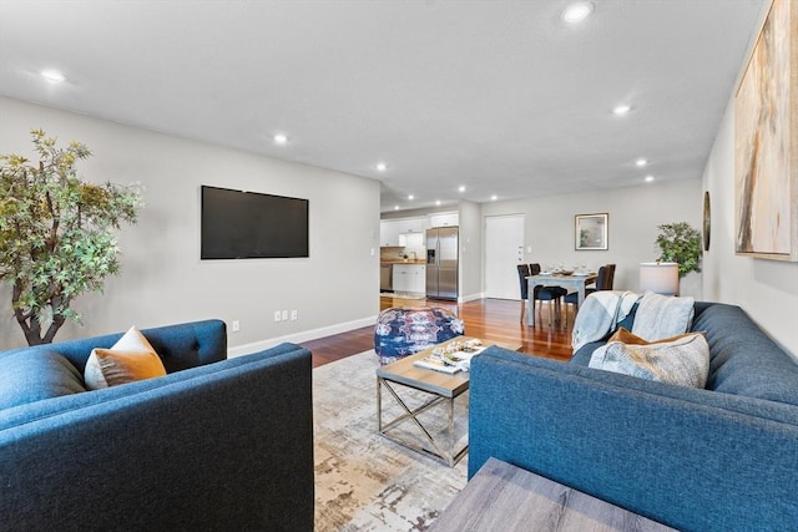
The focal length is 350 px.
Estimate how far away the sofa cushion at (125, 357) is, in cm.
135.2
